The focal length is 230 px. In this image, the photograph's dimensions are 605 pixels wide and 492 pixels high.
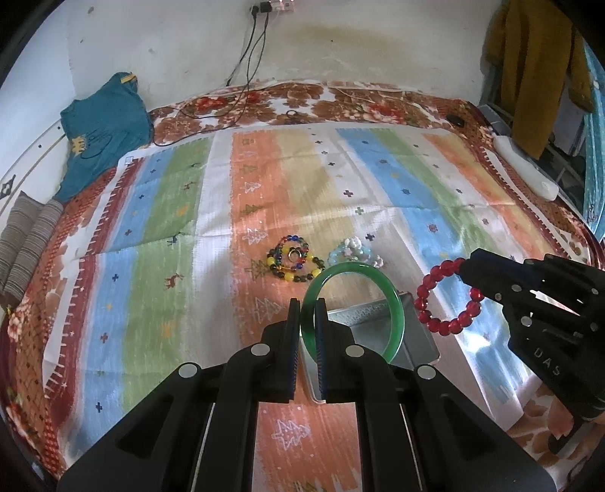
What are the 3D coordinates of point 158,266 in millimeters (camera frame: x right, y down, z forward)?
(-244, 28, 327)

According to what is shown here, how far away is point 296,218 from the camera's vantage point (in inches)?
15.96

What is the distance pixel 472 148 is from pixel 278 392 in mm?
1003

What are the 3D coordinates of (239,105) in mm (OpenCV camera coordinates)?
(-249, -537, 724)

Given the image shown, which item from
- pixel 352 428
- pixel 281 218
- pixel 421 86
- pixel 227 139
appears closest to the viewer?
pixel 352 428

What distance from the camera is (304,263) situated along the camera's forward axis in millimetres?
353

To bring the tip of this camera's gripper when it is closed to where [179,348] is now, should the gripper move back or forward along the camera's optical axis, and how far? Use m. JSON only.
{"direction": "forward", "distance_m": 0.119}

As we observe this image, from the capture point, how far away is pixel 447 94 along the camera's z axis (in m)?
0.854

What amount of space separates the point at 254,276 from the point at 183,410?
29.2 centimetres

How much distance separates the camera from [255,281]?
0.327m

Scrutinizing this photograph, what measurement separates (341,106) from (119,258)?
2.777ft

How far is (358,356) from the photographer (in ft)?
0.237

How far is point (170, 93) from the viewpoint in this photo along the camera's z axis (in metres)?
0.703

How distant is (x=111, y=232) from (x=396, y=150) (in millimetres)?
764

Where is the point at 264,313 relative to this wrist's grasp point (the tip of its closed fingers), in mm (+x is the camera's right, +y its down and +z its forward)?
(-56, 50, 164)

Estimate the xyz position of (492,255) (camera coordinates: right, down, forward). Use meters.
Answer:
(0.129, 0.004, 0.123)

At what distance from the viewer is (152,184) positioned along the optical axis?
18.28 inches

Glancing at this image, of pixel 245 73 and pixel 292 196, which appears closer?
pixel 292 196

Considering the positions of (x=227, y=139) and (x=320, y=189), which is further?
(x=227, y=139)

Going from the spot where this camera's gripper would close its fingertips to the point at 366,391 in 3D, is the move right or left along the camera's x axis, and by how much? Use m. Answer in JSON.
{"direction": "right", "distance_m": 0.017}

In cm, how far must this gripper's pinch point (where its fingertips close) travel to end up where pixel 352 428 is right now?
18.8

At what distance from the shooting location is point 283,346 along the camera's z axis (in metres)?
0.080

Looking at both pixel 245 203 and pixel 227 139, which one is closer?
pixel 245 203

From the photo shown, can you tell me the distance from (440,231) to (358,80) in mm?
832

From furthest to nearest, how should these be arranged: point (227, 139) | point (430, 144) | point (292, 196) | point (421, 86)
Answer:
1. point (421, 86)
2. point (430, 144)
3. point (227, 139)
4. point (292, 196)

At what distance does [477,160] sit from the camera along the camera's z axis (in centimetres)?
64.1

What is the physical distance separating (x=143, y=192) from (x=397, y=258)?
570 mm
